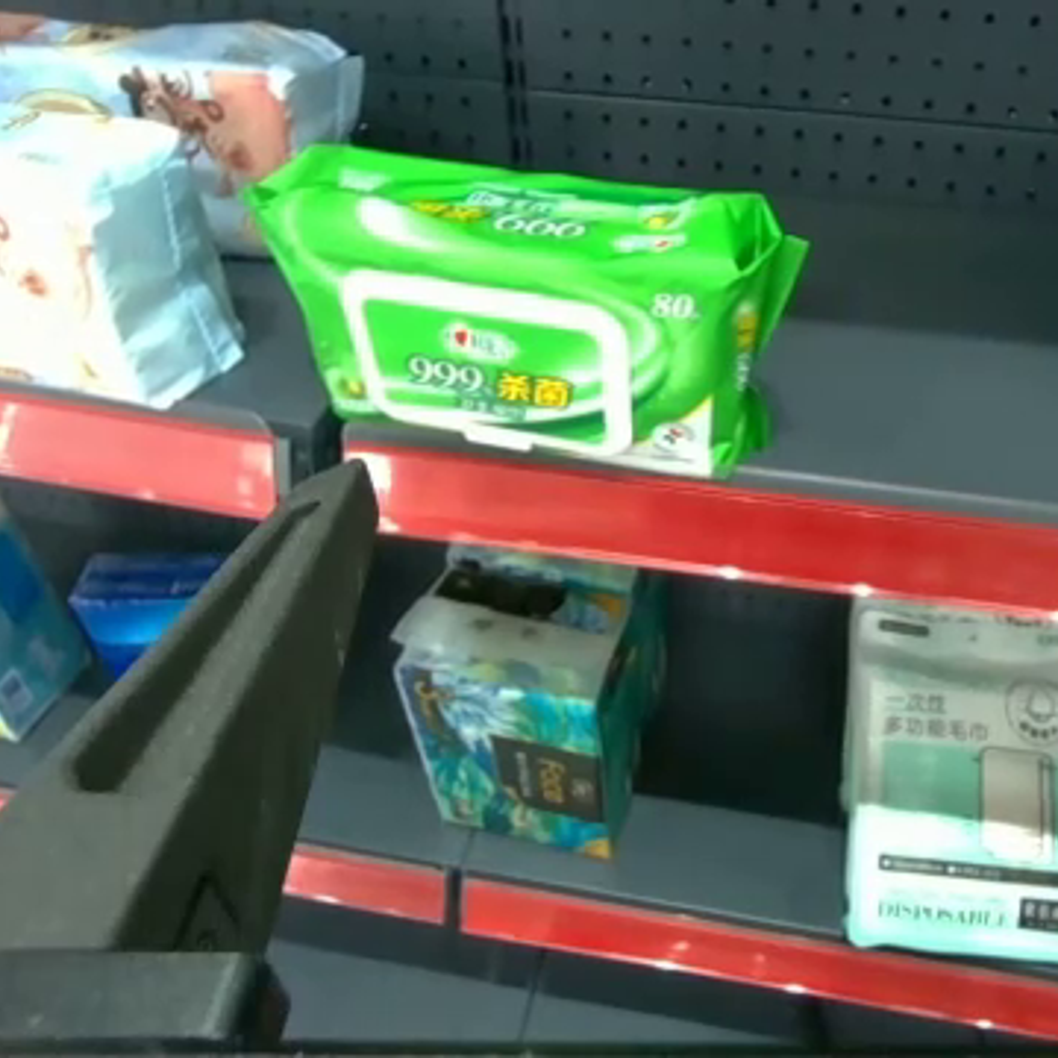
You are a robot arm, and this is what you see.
> the green wipes pack @ (533, 295) how wide
Approximately 10.7 centimetres.
> What's the overall length of the green wipes pack @ (533, 295)?
Approximately 18.7 centimetres.
> What depth would a depth sensor at the camera report for the green wipes pack @ (533, 295)?
Approximately 34.8 centimetres.
